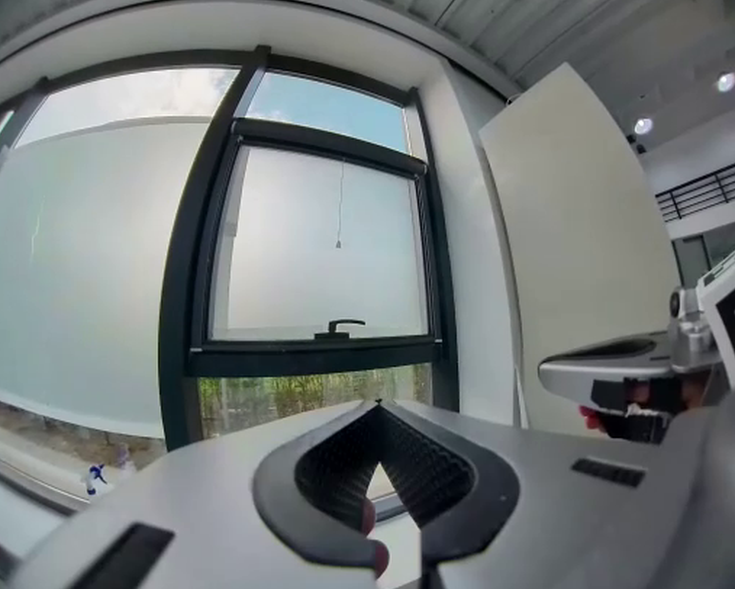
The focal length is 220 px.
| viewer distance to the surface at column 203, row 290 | 54.7 cm. |
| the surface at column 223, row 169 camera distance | 61.4 cm. |
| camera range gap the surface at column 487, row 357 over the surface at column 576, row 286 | 25.2 cm. |
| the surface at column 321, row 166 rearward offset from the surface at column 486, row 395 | 20.2 cm. |
